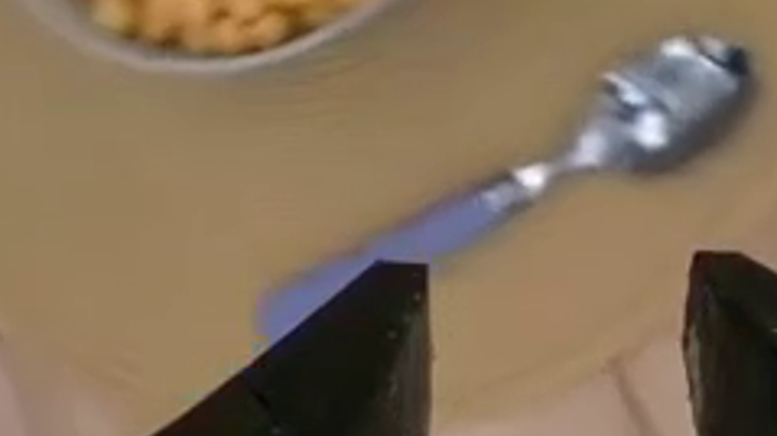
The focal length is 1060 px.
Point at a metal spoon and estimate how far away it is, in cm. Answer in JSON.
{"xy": [677, 92], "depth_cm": 28.6}
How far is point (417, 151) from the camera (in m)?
0.321
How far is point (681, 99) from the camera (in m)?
0.286
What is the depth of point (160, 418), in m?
0.335
